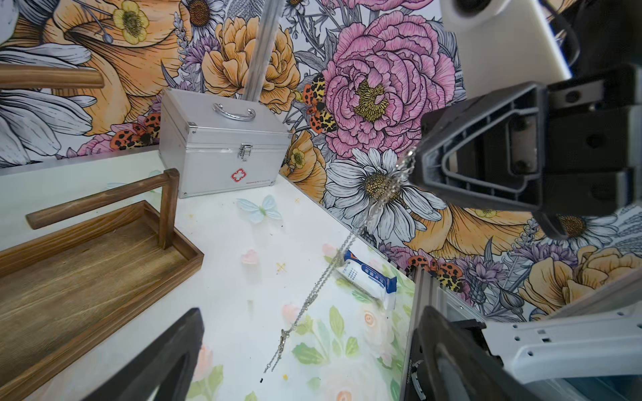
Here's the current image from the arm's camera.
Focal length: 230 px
The distance from the camera to the silver metal case at <223, 149> is 47 cm.
The side-to-side move that centers the gripper on the silver metal case at <223, 149> is 19 cm to the left.
